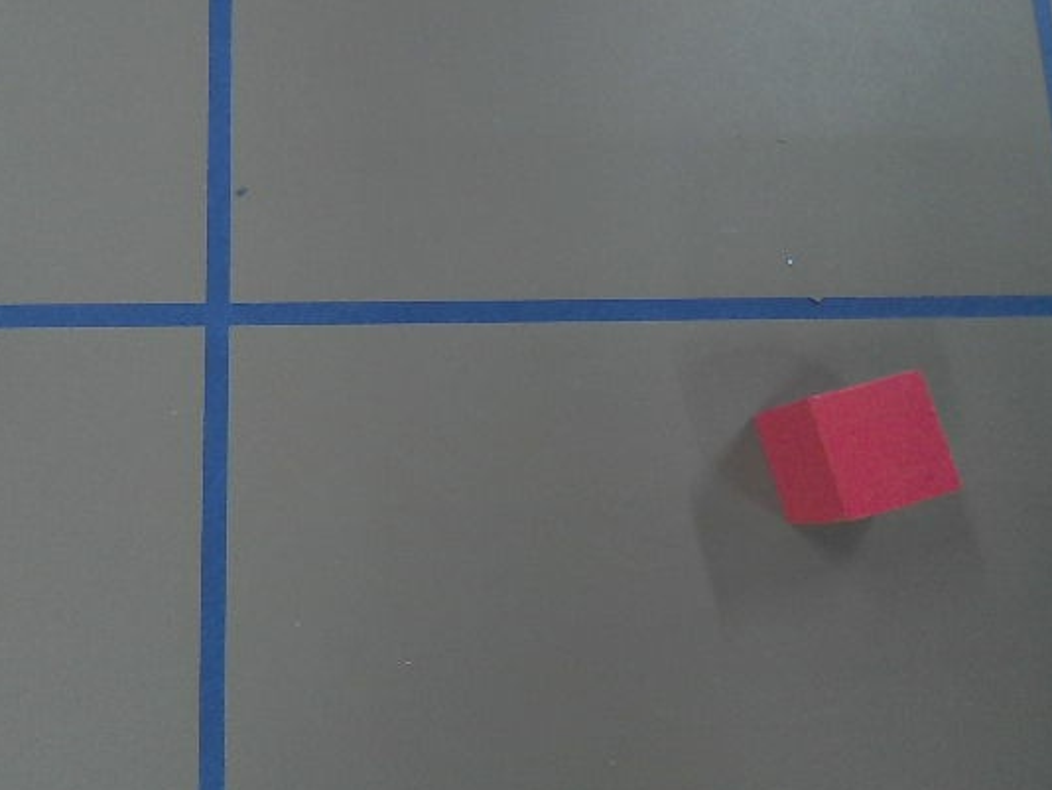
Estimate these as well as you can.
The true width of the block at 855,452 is 0.069 meters.
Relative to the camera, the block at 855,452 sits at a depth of 0.353 meters.
